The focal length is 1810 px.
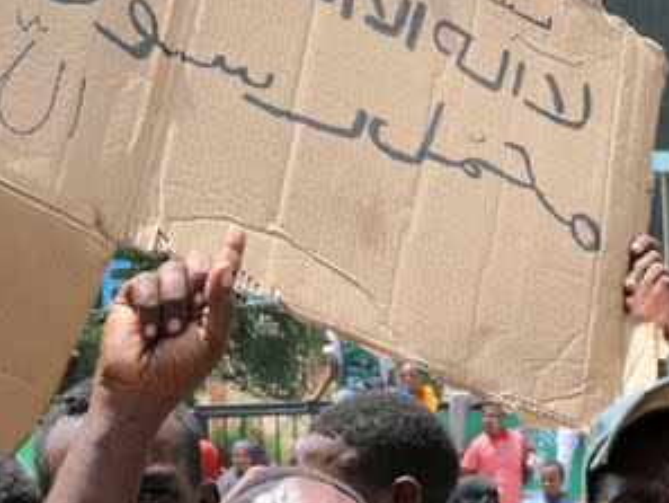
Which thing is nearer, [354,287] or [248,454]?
[354,287]

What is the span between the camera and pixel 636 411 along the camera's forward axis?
2408 millimetres

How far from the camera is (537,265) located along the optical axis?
2966 millimetres

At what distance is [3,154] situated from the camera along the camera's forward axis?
270cm

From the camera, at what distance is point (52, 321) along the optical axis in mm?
2700

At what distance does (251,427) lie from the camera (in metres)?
13.4

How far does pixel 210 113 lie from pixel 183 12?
0.56 ft

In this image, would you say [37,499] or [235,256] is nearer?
[235,256]

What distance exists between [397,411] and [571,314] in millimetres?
1357

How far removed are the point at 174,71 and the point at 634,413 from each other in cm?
94

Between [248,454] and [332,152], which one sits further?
[248,454]

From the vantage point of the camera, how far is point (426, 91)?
3.00 metres

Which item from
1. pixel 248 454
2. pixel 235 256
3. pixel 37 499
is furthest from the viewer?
pixel 248 454

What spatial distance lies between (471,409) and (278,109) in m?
10.8

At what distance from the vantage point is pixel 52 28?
2791mm

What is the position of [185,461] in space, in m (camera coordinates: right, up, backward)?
(-0.28, -0.39, -3.35)

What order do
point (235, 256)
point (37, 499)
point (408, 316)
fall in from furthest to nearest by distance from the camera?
point (37, 499) → point (408, 316) → point (235, 256)

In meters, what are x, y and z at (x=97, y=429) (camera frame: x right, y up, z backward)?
(-0.30, -0.22, -2.28)

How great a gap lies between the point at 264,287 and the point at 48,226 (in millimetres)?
342

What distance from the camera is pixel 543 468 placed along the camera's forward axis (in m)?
10.7

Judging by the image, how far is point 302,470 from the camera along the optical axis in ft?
9.10

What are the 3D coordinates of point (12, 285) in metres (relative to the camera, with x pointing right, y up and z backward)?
(-0.47, -0.05, -2.67)

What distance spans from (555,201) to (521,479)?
29.1 ft
